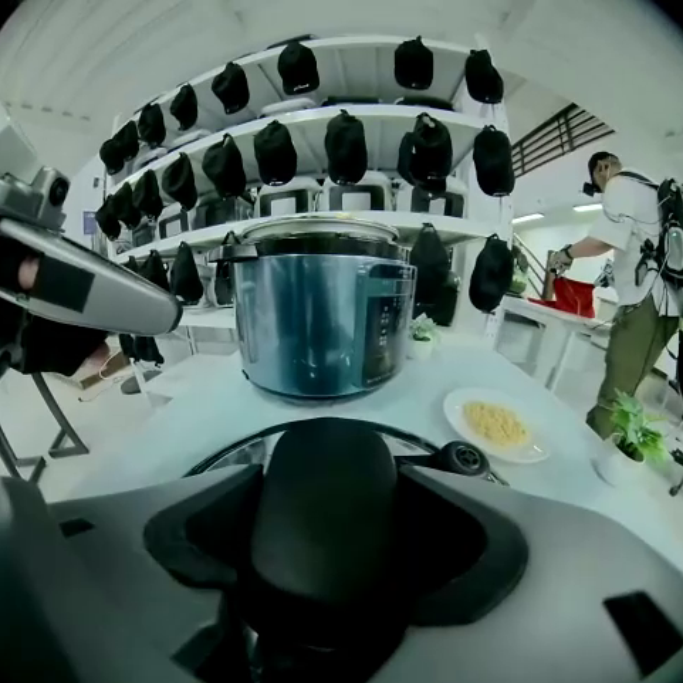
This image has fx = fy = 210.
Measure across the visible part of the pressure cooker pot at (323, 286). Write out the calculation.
True size ≈ 19.7 cm
Edges: (297, 217), (352, 393)
Size in pixels = √((352 − 297)² + (393 − 217)²) = 184 px
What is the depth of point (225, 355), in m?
1.73
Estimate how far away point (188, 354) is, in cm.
175.9
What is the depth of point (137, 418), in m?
1.16
